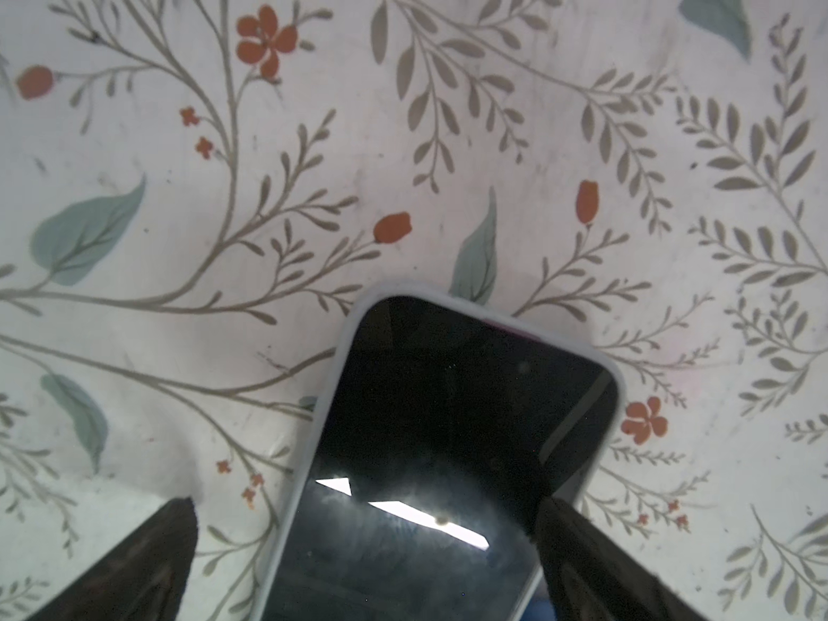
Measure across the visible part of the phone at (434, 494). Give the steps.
Physical span ~ 6.6 cm
Edges: (307, 448), (533, 530)
Span in pixels = sqrt((533 - 307)**2 + (530 - 448)**2) = 240 px
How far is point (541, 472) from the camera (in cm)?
9.4
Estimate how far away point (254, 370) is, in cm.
9.5
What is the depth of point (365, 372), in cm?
8.5
